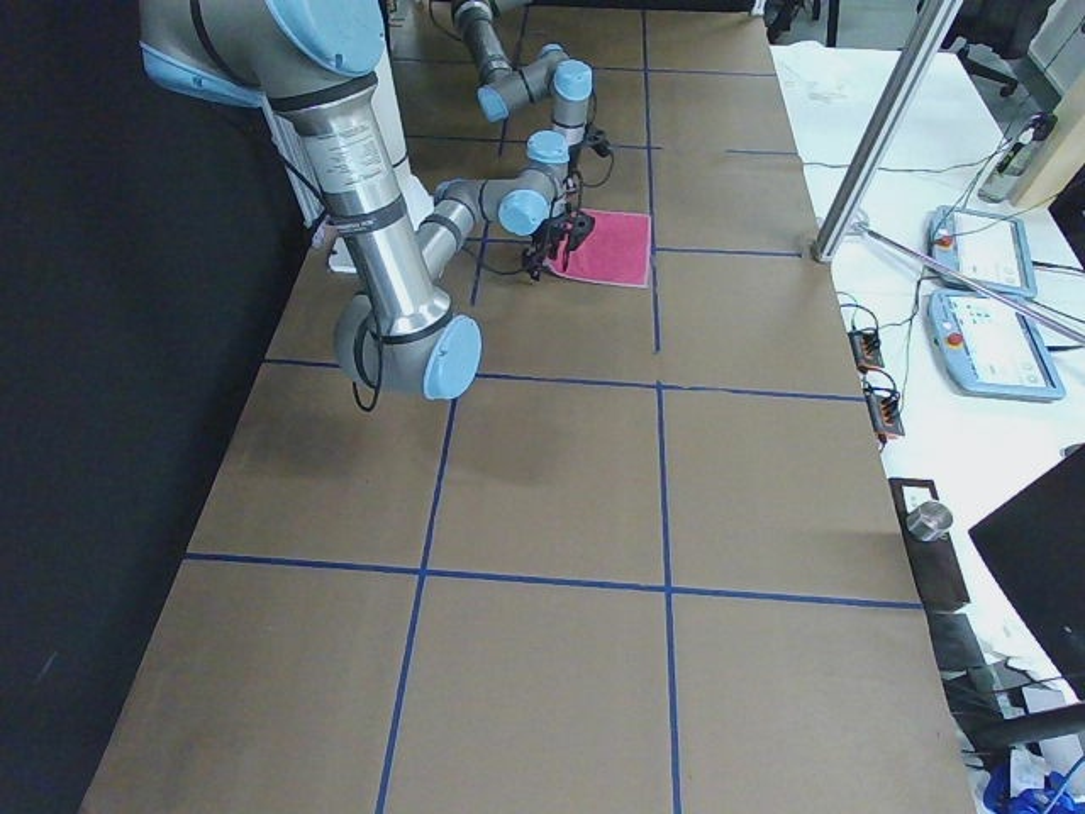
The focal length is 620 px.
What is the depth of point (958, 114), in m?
1.979
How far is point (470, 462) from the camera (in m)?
1.135
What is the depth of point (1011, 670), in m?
1.020
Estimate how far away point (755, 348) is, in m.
1.292
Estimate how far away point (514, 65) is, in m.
1.366
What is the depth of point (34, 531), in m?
0.823
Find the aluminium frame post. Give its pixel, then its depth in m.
(931, 26), 1.018 m
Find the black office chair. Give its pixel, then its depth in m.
(1007, 27), 2.964 m
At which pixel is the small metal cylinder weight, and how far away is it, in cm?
(933, 519), 108.7 cm
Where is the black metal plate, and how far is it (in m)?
(936, 567), 1.063 m
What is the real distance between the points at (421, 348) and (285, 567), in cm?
48.2
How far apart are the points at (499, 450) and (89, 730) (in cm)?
78.7
